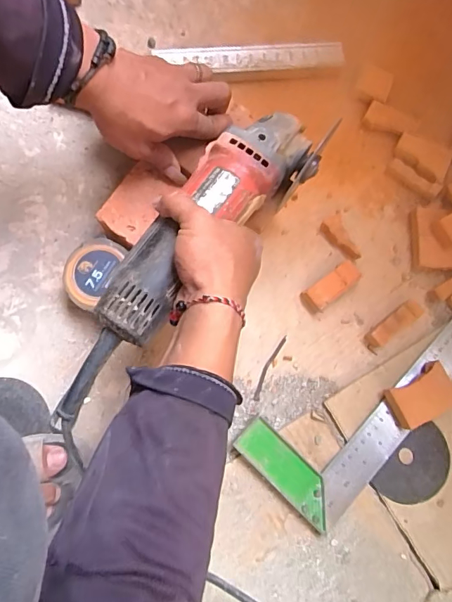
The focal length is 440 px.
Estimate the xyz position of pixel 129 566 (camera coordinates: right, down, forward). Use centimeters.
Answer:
(-4.6, 12.5, 20.9)

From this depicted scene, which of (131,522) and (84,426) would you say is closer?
(131,522)

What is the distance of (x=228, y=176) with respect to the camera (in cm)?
35.3

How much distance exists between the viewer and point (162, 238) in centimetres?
33.6

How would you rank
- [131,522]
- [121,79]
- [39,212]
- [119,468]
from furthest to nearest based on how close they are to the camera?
[39,212]
[121,79]
[119,468]
[131,522]

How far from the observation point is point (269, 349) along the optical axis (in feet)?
1.50

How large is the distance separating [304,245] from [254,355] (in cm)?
13.4

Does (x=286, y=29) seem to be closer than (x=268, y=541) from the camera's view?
No

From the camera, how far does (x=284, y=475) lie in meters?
0.42

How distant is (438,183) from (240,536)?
416mm

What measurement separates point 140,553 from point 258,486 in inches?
9.15

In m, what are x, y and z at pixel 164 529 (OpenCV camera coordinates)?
(-0.031, 0.116, 0.224)

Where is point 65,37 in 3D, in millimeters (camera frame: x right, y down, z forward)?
(-109, -180, 296)

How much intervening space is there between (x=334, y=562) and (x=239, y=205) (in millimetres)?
343

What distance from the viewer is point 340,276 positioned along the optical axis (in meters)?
0.46

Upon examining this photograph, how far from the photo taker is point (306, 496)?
0.42 metres

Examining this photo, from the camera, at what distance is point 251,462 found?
0.42 meters

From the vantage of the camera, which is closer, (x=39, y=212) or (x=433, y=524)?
(x=433, y=524)

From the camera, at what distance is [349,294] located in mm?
474

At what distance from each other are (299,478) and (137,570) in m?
0.24

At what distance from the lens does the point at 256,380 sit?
45.5 cm

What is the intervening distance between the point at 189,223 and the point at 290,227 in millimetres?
201

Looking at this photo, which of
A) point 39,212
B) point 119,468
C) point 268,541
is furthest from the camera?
point 39,212
